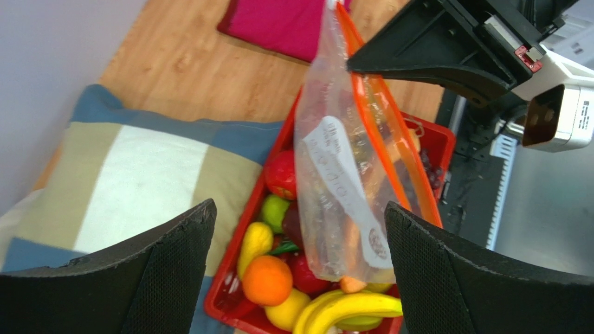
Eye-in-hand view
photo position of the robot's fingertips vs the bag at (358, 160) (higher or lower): lower
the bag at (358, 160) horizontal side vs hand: right
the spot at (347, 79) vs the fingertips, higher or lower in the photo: higher
